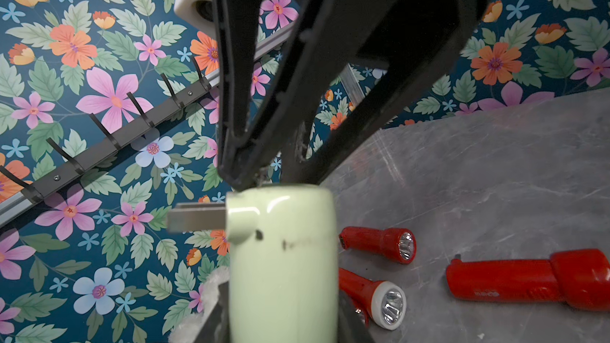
(1) Before I pick it up, is the small red flashlight at [381, 296] wider than 7 cm? Write 1 for yes and 0 for no.
Solution: 0
(2) Depth of the small red flashlight at [381, 296] from the viewer? [centimetres] Digits only.
Solution: 28.6
